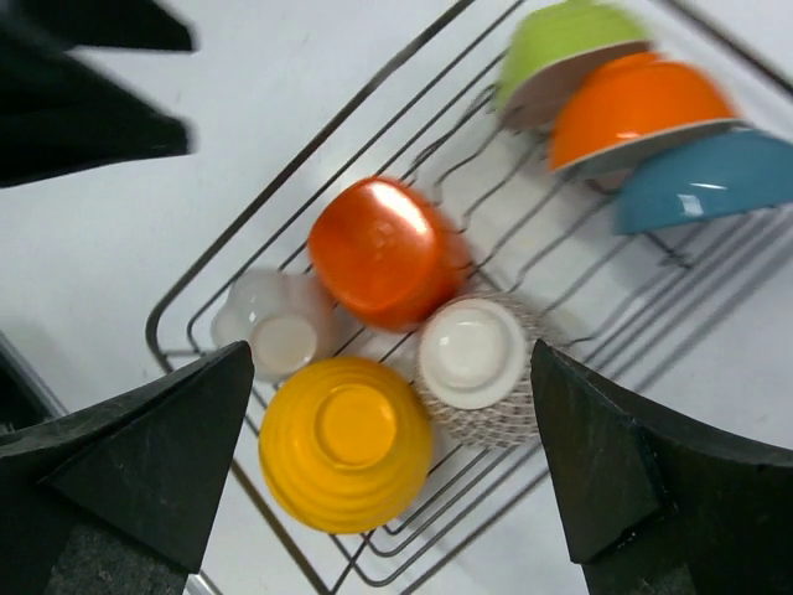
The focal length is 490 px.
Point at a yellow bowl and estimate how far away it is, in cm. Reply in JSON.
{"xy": [345, 439], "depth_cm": 31.2}
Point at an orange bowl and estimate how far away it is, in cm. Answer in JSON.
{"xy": [646, 104], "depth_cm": 26.7}
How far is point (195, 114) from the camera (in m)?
0.49
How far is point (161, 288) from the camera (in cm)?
46.9
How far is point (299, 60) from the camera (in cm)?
47.0
